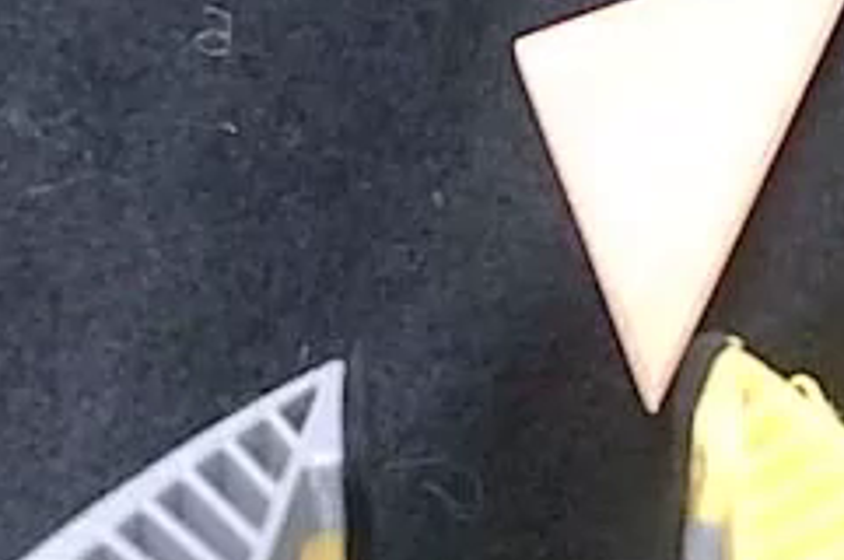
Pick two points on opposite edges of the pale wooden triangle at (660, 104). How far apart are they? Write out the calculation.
True size ~ 2.6 cm
Edge pixels: (522, 35), (773, 160)
Apparent size = sqrt((773 - 522)**2 + (160 - 35)**2) = 280 px
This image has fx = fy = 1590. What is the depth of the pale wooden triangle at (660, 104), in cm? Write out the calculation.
Distance = focal length * true size / apparent size = 1590 * 2.6 / 280 = 14.8 cm
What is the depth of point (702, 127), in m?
0.15
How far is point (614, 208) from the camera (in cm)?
15.0
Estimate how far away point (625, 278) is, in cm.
14.9
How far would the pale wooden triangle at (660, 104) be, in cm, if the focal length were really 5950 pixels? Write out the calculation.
Distance = focal length * true size / apparent size = 5950 * 2.6 / 280 = 55.2 cm
